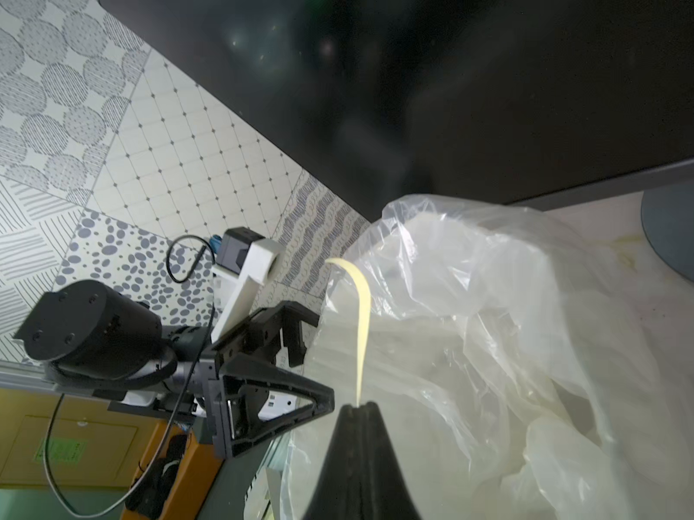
<question>Checking: how far is the spot at pixel [134, 293] from the spot at pixel [241, 191]? Answer in centimeters. No need to be exact.</question>
<answer>31 centimetres</answer>
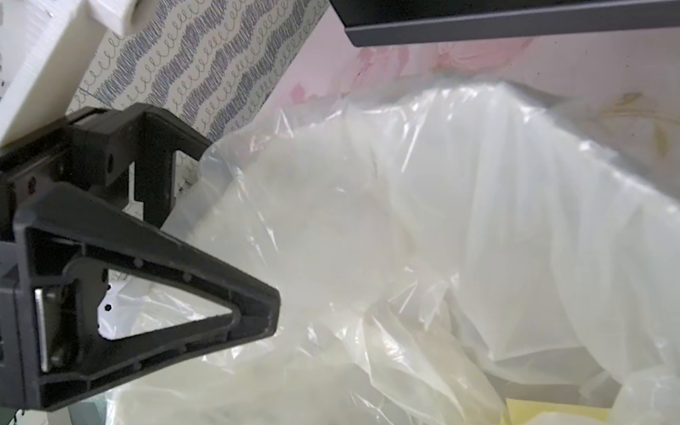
<question>Checking: how far is the spot at pixel [671, 227] from the spot at pixel [186, 19]? Answer in centimeters. No need to be exact.</question>
<answer>65 centimetres</answer>
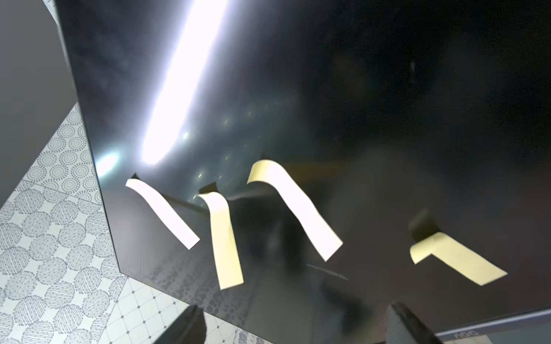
<question>Checking: how far is the spot at pixel [484, 233] from the spot at pixel [8, 238]? Answer in centimeters. No need to be exact.</question>
<answer>98 centimetres</answer>
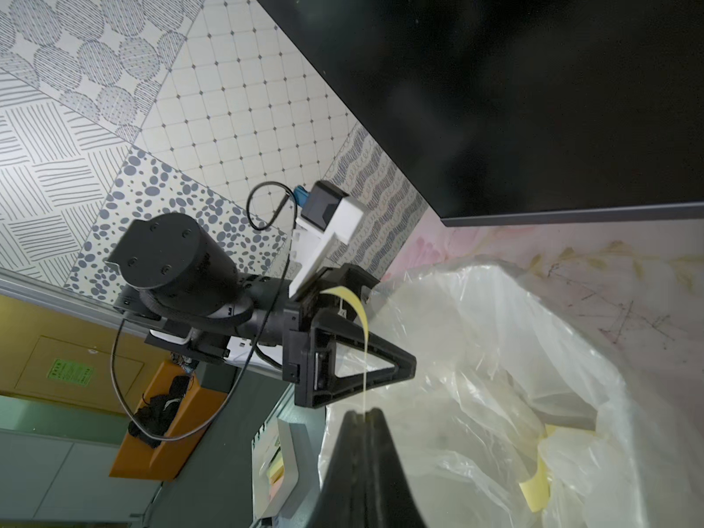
<question>Checking: how far is the spot at pixel [511, 320] from the spot at pixel [49, 177]? Answer in centimeters. No need to be exact.</question>
<answer>79 centimetres</answer>
